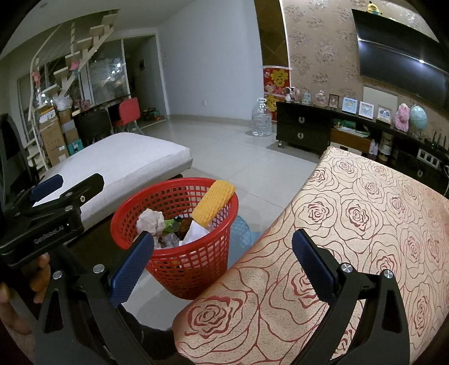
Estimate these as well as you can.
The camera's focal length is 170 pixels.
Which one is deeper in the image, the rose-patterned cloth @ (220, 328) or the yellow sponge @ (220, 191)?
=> yellow sponge
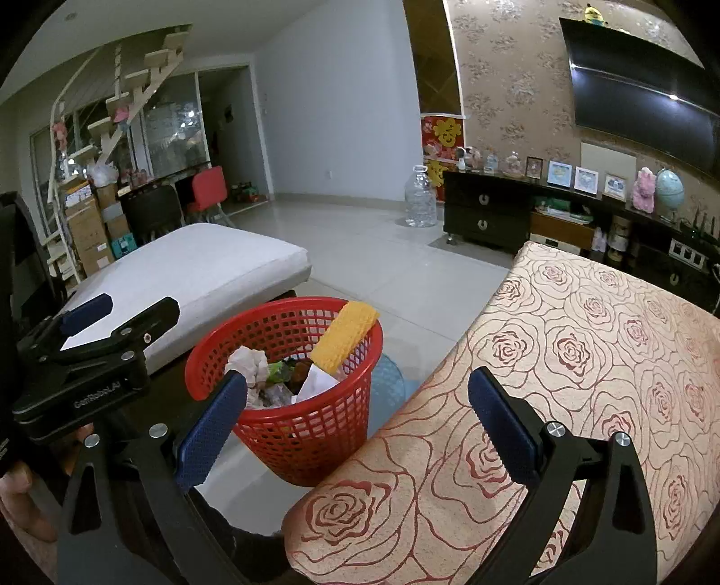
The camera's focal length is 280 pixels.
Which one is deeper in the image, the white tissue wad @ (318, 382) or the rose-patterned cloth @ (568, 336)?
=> rose-patterned cloth
